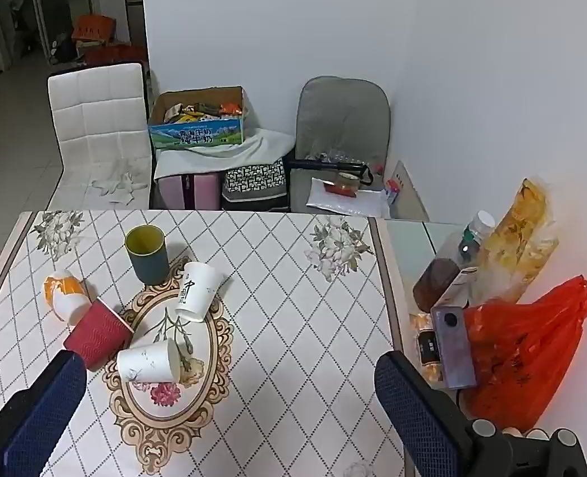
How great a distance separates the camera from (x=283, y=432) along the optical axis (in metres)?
0.47

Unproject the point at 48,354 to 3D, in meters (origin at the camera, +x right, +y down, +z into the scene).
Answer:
(-0.423, 0.206, 0.470)

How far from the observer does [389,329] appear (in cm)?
62.6

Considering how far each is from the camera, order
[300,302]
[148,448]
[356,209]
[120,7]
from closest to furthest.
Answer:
[148,448] < [300,302] < [356,209] < [120,7]

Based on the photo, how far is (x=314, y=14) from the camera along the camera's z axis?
1054 mm

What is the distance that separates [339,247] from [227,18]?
36.08 inches

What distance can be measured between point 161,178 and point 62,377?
122.6cm

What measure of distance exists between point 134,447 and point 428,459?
19.71 inches

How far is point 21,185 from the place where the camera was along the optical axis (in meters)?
1.67

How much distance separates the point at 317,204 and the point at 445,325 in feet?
2.40

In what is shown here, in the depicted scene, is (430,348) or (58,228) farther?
(58,228)

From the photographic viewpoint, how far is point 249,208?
131.6cm

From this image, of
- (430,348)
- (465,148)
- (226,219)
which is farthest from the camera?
(465,148)

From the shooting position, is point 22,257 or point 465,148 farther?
point 465,148

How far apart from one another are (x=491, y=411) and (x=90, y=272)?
0.81 m

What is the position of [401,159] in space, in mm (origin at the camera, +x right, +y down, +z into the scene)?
(433, -308, 1293)

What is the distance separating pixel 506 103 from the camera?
2.164 ft

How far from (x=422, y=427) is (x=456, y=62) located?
1041 mm

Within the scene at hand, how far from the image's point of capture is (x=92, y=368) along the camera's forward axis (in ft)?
1.56

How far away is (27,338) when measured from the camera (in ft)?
1.56

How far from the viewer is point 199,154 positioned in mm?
1209

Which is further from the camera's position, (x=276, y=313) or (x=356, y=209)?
(x=356, y=209)

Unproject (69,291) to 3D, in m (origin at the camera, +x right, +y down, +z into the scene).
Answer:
(-0.378, 0.090, 0.494)
